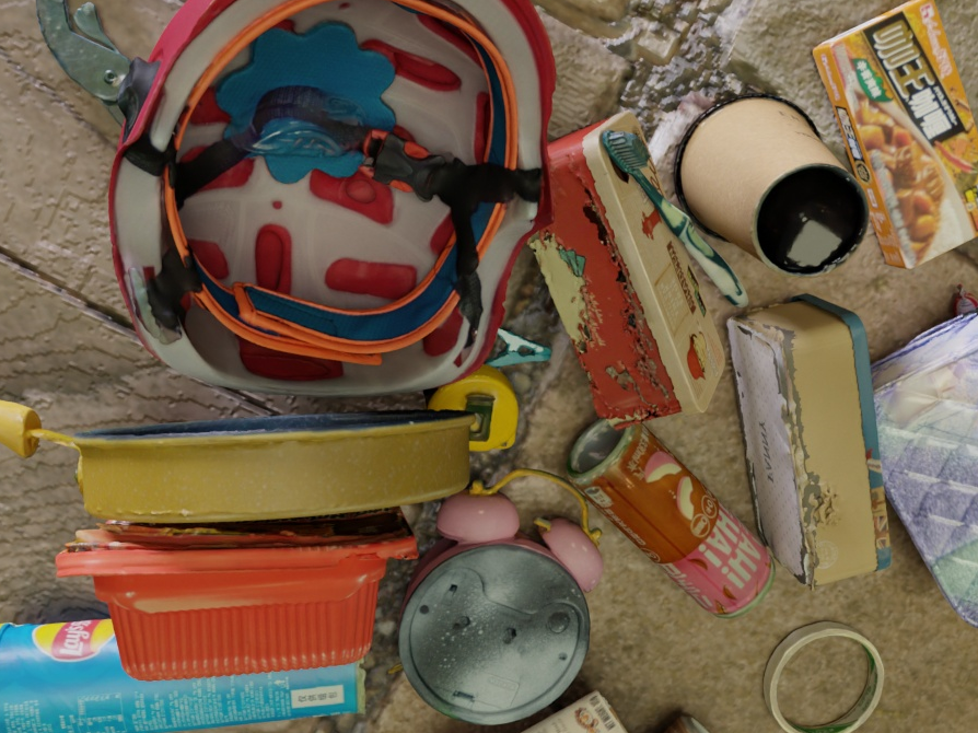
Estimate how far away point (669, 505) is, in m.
0.603
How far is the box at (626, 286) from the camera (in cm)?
58.0
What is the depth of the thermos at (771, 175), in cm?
57.1
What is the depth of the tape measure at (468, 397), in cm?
61.0
